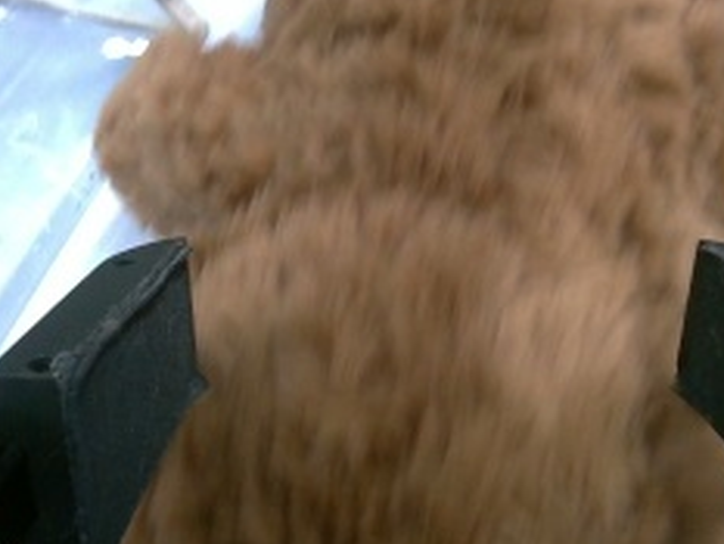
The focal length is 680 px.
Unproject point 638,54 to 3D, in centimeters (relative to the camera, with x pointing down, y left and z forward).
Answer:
(-5.2, -6.6, 15.7)

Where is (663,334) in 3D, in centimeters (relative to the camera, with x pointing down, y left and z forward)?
(1.1, -5.3, 11.7)

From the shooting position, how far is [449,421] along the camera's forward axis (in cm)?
9.8

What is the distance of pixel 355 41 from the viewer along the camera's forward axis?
0.162 m

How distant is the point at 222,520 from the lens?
0.330ft

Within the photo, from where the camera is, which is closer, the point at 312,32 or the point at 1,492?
the point at 1,492

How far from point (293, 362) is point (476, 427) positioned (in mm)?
30

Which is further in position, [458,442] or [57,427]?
[458,442]

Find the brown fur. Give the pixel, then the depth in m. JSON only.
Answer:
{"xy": [467, 247], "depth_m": 0.119}

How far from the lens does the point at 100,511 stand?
0.072 meters

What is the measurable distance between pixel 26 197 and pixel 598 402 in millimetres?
232

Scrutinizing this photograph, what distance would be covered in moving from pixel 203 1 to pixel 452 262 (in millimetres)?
249

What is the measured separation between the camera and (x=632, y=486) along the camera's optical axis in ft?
0.324

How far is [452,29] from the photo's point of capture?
6.18 inches

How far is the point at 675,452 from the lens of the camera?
103 millimetres

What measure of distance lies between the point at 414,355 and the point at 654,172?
0.077 m

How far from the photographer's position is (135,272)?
8.7 centimetres

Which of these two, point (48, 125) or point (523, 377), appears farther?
point (48, 125)
